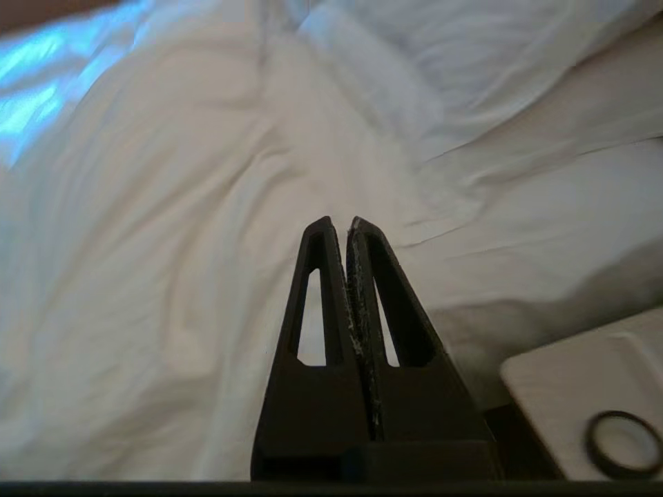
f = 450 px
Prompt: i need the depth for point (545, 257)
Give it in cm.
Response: Estimated at 50.2cm.

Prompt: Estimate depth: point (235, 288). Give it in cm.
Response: 39.3cm.

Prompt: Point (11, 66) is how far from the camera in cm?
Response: 116.2cm or so.

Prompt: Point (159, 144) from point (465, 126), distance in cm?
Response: approx 34.8cm

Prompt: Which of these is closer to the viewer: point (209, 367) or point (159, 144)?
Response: Going with point (209, 367).

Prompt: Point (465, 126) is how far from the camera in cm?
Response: Estimated at 52.5cm.

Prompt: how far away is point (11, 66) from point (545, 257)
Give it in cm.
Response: 137.7cm or so.

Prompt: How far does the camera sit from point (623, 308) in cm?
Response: Approximately 52.2cm.

